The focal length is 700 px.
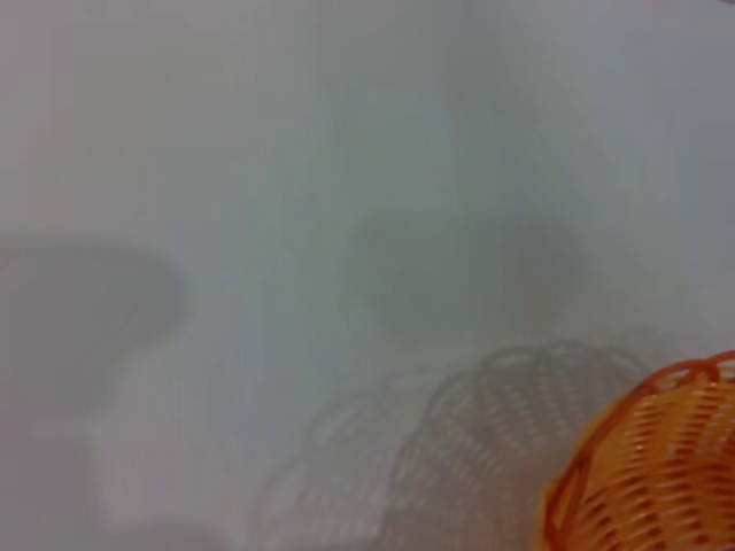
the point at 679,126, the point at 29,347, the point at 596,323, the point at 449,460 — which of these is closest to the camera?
the point at 29,347

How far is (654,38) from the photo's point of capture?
15.05 inches

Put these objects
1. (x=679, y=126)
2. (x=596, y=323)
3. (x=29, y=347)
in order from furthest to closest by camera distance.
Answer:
(x=679, y=126) > (x=596, y=323) > (x=29, y=347)

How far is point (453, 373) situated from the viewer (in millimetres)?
251

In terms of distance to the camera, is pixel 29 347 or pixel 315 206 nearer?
pixel 29 347

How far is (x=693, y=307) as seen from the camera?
12.91 inches

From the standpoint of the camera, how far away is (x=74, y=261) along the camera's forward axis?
0.653ft

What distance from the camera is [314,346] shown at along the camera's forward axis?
227mm

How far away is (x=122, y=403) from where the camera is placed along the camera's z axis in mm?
193

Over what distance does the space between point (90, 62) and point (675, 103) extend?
0.295 meters

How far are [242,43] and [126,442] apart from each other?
0.143 metres

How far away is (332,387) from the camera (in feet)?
0.741

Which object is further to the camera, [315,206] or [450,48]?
[450,48]

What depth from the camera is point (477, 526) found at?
0.235 meters

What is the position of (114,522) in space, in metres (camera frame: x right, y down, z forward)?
(-0.064, 0.064, 0.184)

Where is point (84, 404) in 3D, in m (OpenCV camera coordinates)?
(-0.074, 0.034, 0.189)

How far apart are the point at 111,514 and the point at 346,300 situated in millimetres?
98

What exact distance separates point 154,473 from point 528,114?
220 mm

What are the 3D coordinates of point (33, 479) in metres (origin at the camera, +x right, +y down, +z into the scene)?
(-0.082, 0.051, 0.178)

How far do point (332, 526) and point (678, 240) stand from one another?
225 mm

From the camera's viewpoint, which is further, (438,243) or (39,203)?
(438,243)

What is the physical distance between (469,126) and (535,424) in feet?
0.407

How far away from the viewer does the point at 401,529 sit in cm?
22.2
